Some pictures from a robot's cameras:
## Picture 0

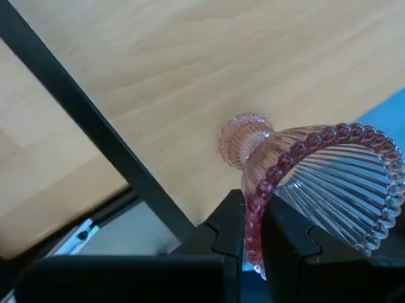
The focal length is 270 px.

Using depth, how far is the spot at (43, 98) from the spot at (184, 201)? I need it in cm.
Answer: About 20.0 centimeters
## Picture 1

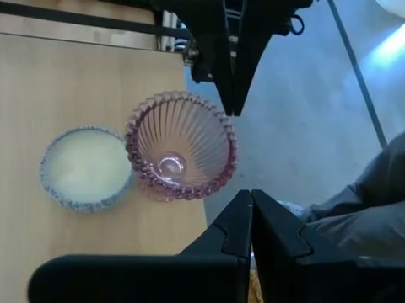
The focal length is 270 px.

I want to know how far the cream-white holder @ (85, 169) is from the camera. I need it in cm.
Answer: About 20.8 centimeters
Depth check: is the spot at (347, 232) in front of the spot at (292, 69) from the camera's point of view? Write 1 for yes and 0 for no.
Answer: 1
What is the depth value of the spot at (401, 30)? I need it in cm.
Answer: About 243.8 centimeters
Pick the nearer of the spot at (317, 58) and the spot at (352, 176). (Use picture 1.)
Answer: The spot at (352, 176)
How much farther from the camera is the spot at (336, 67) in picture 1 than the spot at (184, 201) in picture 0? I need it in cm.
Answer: 170.3 centimeters
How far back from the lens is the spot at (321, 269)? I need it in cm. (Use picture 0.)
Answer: About 4.7 centimeters
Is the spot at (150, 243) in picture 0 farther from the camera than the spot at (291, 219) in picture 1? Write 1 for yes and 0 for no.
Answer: 1
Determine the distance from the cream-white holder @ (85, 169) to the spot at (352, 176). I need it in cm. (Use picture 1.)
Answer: About 163.7 centimeters
